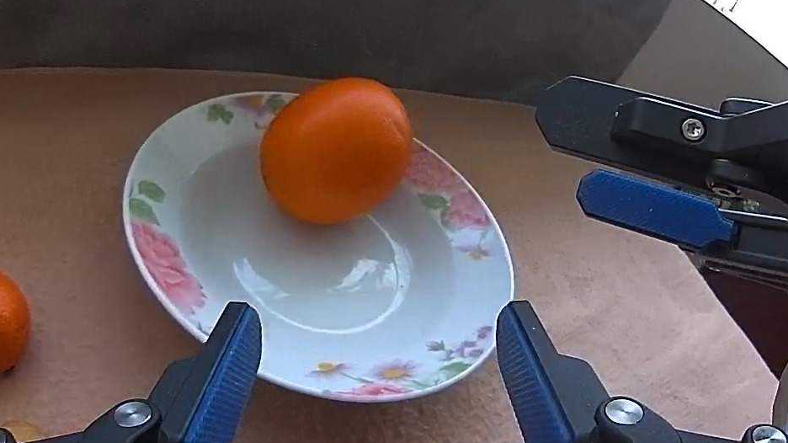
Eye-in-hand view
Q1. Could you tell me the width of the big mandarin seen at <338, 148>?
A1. Around 7.3 cm.

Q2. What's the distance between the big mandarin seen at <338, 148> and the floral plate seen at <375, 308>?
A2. Around 7.3 cm.

